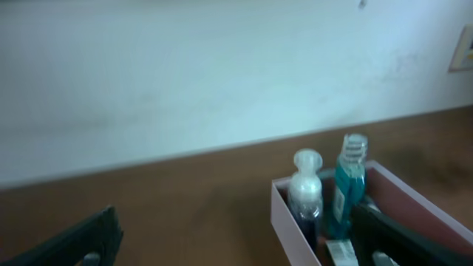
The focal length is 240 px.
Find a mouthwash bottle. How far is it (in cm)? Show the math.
Position in the image: (350, 171)
Edges: (336, 185), (364, 188)
Apparent span = sqrt((364 - 336)**2 + (188 - 185)**2) = 28 px
Real span ~ 3.8 cm
Depth = focal length * real span / apparent span = 240 * 3.8 / 28 = 32.6 cm
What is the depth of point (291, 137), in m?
0.70
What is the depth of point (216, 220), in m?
0.45
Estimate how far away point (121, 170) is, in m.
0.61
